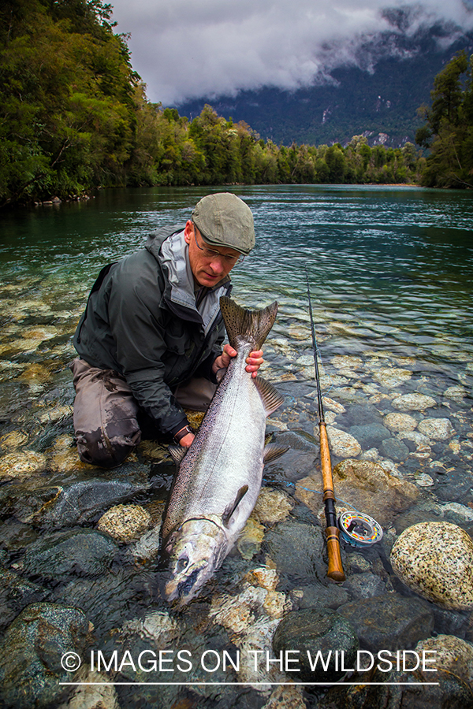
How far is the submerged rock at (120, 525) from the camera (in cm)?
270.1
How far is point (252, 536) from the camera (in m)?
2.654
